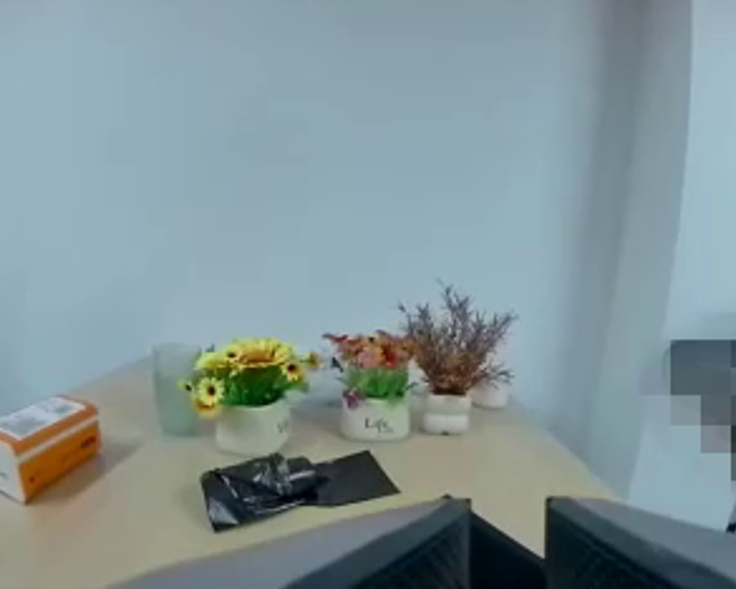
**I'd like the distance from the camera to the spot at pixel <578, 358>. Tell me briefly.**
102.1 centimeters from the camera.

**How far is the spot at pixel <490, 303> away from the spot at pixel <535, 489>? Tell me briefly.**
roughly 61.1 centimeters

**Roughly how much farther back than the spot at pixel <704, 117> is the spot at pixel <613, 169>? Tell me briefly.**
Just about 25.5 centimeters.

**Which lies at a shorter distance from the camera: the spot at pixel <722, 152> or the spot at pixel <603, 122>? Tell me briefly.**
It looks like the spot at pixel <722, 152> is nearer.

